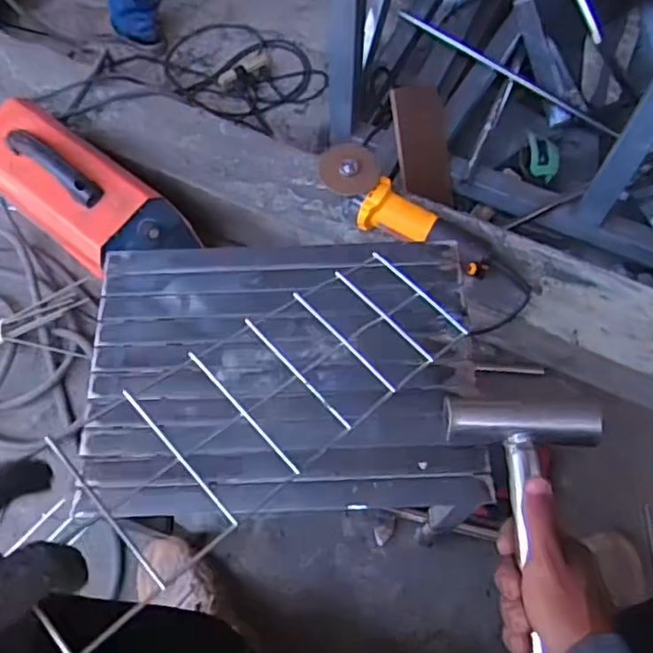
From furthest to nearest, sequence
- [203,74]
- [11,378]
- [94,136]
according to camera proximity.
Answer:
1. [203,74]
2. [94,136]
3. [11,378]

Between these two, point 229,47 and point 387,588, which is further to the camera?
point 229,47

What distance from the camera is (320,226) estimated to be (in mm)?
981

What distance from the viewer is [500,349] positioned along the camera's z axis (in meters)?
0.958

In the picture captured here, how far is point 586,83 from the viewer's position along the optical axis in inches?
52.62

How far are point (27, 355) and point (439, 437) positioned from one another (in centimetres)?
72.5

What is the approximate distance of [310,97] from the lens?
1.563m

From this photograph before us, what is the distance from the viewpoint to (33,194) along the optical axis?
886 mm

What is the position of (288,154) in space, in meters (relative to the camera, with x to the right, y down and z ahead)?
(-0.063, -0.290, 1.036)

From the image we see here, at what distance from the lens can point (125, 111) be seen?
108.1cm

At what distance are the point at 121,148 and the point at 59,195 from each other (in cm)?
22.5

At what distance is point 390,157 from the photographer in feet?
4.072

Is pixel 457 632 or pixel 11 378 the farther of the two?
pixel 11 378

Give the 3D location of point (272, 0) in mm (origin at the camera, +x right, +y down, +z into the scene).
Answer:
(-153, -917, 1728)

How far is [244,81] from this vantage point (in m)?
1.595

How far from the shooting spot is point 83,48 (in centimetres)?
162.3

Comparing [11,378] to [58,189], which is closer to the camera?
[58,189]

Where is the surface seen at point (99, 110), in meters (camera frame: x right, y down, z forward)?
(-0.399, -0.381, 1.080)

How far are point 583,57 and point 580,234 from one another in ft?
1.389

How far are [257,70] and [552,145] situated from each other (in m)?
0.772

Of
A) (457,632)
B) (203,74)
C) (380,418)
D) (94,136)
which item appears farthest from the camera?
(203,74)

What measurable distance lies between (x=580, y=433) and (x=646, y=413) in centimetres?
47.7

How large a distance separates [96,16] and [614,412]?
1657 millimetres
